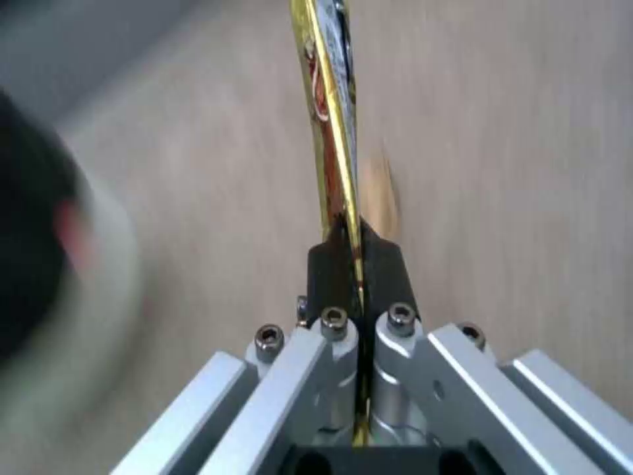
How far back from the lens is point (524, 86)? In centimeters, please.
56.6 centimeters

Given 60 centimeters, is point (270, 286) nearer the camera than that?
yes

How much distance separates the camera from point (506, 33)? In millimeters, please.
655 millimeters

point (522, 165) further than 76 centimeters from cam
no

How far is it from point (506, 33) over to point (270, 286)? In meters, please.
0.616 meters

